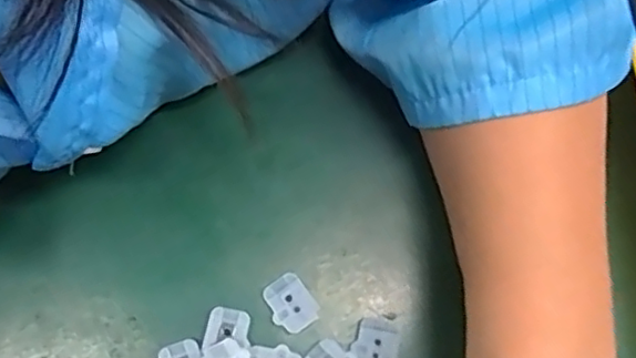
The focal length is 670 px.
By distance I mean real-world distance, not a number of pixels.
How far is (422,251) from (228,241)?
0.078 meters

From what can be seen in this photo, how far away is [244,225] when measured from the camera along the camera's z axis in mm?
271

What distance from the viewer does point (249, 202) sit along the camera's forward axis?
0.893 ft

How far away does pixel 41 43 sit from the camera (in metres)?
0.183

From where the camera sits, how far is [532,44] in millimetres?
222

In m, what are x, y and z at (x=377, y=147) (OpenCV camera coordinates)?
(0.025, -0.013, 0.282)

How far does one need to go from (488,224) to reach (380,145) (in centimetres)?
7.5

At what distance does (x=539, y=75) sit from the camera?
0.222m

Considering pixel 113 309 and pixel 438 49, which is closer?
pixel 438 49

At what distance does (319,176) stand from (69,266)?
0.348 ft

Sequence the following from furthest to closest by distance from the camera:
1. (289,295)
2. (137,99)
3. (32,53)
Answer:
1. (289,295)
2. (137,99)
3. (32,53)

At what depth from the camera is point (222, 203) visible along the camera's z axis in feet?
0.895

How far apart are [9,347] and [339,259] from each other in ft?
0.429

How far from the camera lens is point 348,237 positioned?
27.1 centimetres

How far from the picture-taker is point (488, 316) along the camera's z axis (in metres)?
0.213

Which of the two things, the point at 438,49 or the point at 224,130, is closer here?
the point at 438,49

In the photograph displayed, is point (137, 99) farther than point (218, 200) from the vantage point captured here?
No

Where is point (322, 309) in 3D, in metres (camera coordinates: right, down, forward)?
(0.002, 0.051, 0.261)

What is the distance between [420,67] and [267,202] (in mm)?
81

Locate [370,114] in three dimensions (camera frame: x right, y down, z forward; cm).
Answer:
(2.2, -2.7, 28.6)

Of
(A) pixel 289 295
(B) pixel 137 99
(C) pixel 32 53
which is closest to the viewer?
(C) pixel 32 53

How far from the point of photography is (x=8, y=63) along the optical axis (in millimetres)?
183
